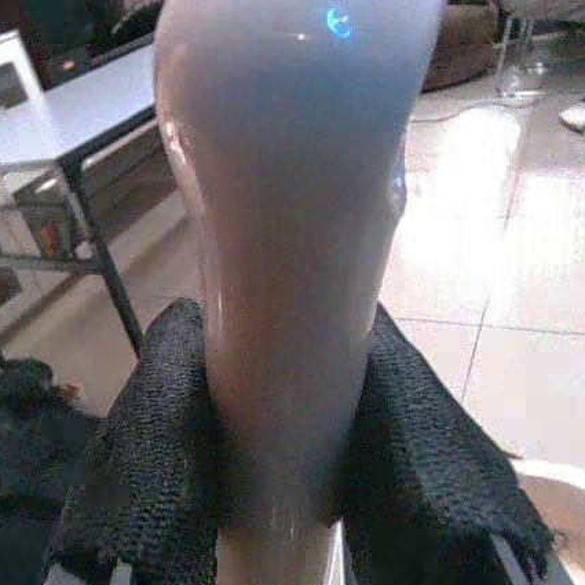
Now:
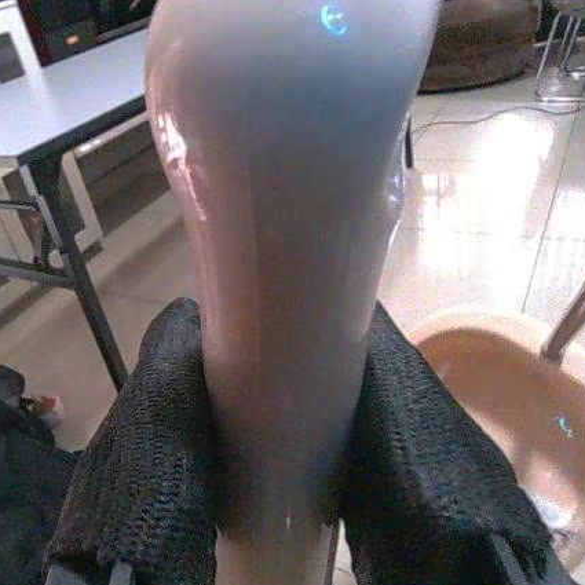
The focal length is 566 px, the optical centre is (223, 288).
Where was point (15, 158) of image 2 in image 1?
[52, 162]
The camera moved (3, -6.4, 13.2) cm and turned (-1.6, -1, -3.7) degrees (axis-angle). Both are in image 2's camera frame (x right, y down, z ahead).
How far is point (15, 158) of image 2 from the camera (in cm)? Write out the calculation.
Same point in image 1: (52, 162)
Lens distortion: small
Corrected for the turn = (52, 162) rotated by (1.6, 1, 3.7) degrees = (71, 135)
Shift in x = 71 - 15 = 56 px
Pixels from centre = 71 - 223 = -152 px
Depth = (focal length · move right - pixels from centre · move ahead) / shift = (566 · 3 - (-152) · 13.2) / 56 = (1698 - (-2006.4)) / 56 = 3704.4 / 56 = 66.2 cm
